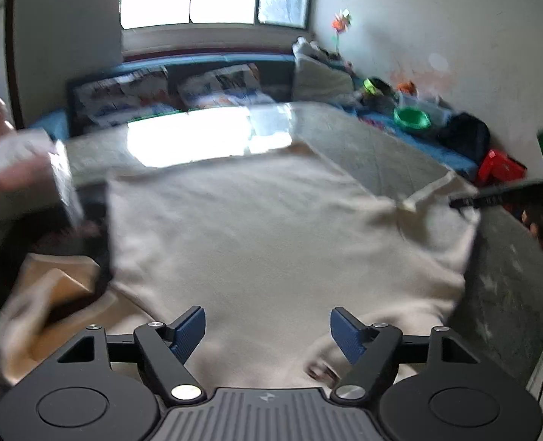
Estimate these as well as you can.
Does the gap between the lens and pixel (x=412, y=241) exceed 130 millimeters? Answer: yes
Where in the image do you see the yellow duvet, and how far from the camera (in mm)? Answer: can't see any yellow duvet
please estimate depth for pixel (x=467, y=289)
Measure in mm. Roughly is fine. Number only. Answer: 216
